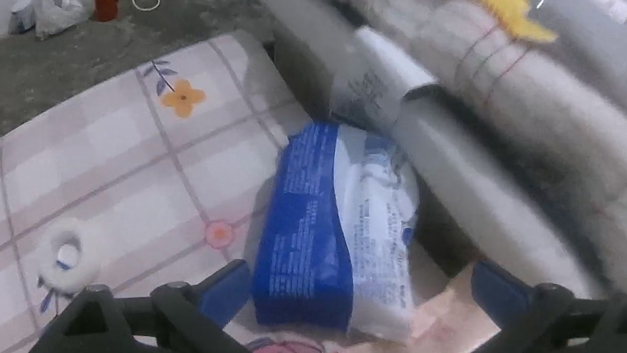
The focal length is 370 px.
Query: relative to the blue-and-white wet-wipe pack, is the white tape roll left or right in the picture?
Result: left
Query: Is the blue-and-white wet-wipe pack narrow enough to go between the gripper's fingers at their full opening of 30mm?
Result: nope
